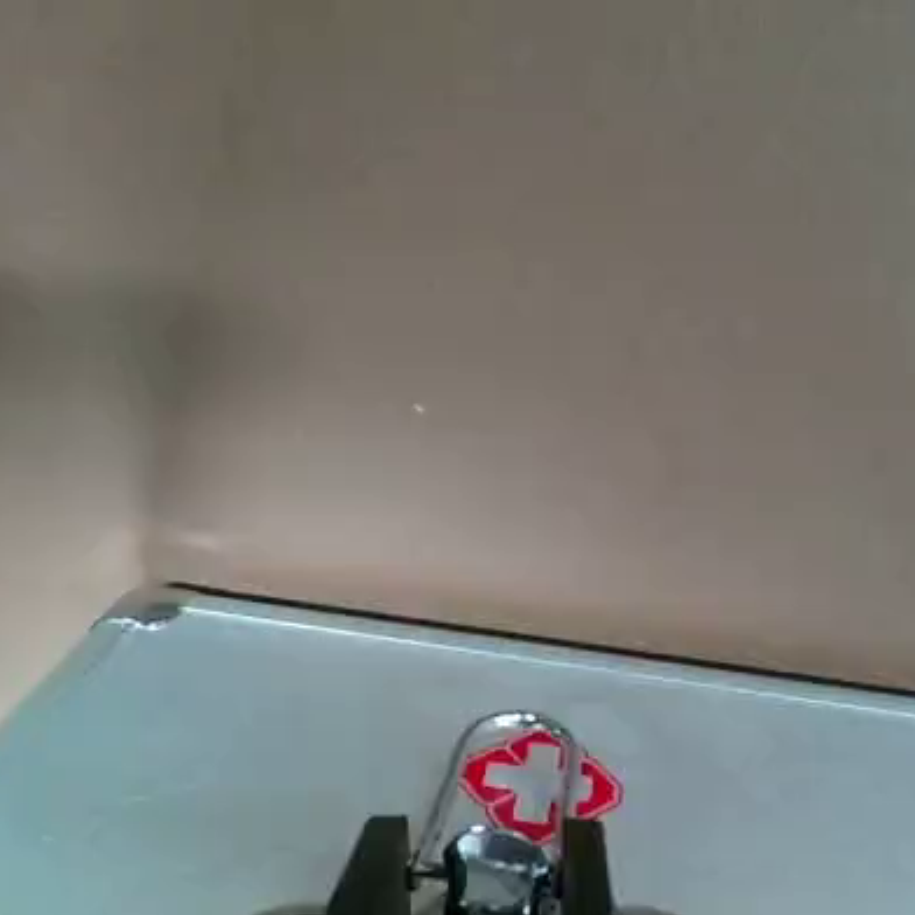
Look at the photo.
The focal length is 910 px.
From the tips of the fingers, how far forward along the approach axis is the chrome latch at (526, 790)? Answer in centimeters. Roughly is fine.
approx. 3 centimeters

